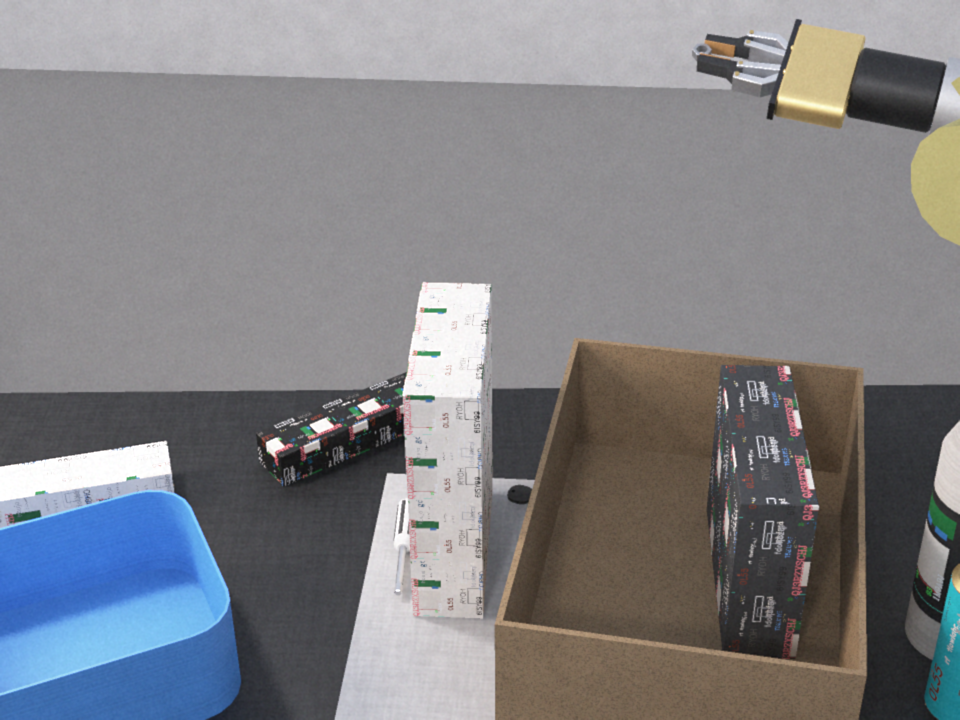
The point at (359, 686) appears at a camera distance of 1.18 m.
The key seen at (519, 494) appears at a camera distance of 1.37 m.
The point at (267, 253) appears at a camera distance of 3.57 m.
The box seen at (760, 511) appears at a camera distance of 1.12 m.
